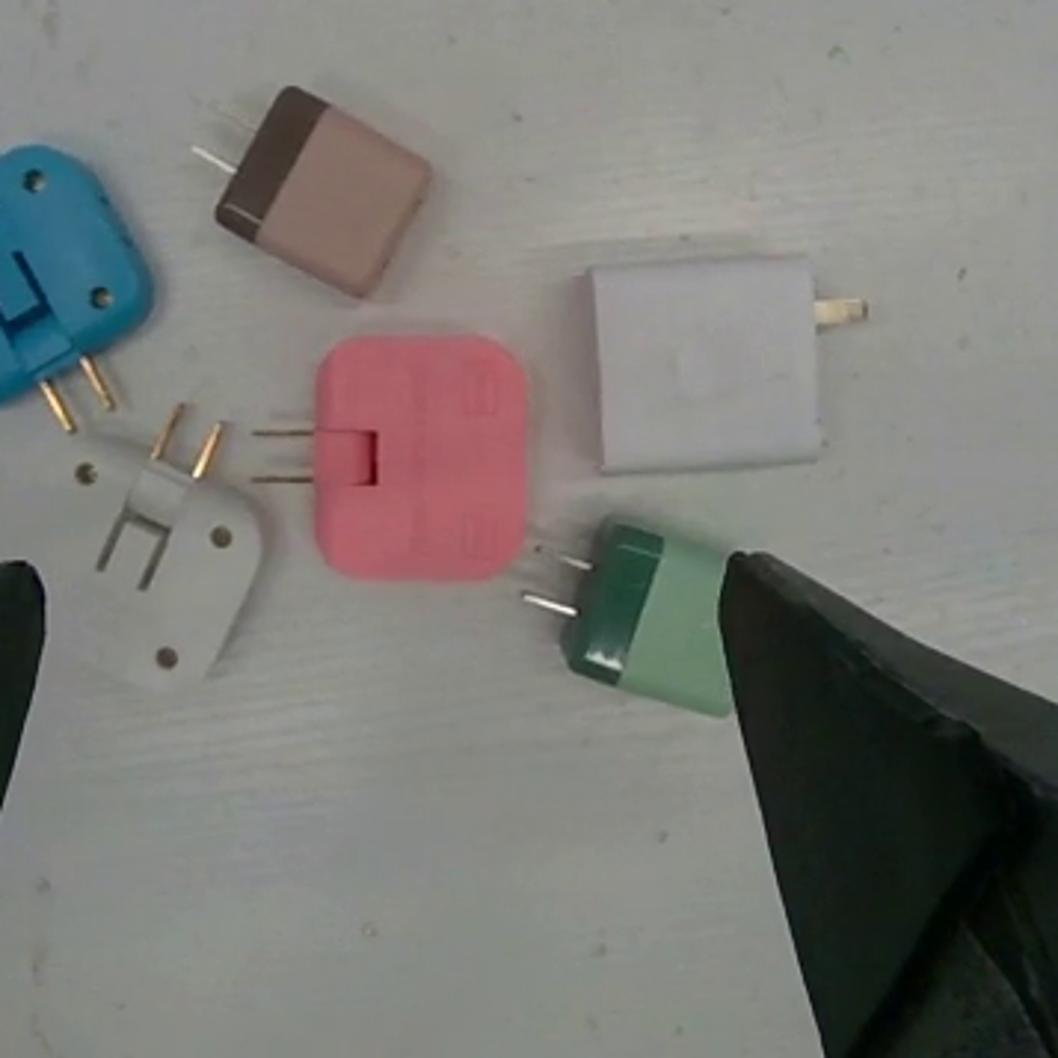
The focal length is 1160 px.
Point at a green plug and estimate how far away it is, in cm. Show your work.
Position in the image: (644, 635)
Edge pixels: (618, 685), (665, 538)
Size in pixels = sqrt((665 - 618)^2 + (685 - 538)^2) = 154 px
Physical size: about 3.9 cm
Depth = focal length * physical size / size in pixels = 1160 * 3.9 / 154 = 29.4 cm
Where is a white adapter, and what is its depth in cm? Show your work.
Position in the image: (703, 342)
Edge pixels: (725, 259), (738, 466)
Size in pixels = sqrt((738 - 725)^2 + (466 - 259)^2) = 207 px
Physical size: about 5.2 cm
Depth = focal length * physical size / size in pixels = 1160 * 5.2 / 207 = 29.1 cm
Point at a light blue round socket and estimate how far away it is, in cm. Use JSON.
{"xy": [4, 280], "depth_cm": 30.4}
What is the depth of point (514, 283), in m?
0.319
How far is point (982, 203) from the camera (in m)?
0.318
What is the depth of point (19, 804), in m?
0.323
